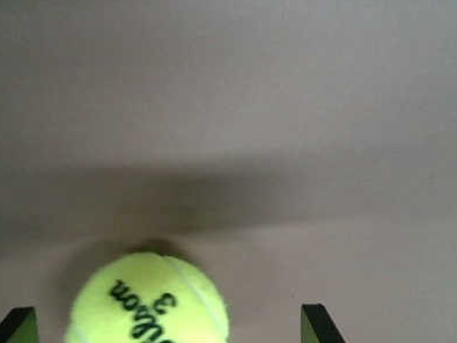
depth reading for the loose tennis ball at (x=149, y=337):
165 millimeters
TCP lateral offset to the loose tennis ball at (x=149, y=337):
7 millimeters to the left
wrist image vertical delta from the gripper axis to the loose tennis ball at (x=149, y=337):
9 millimeters down
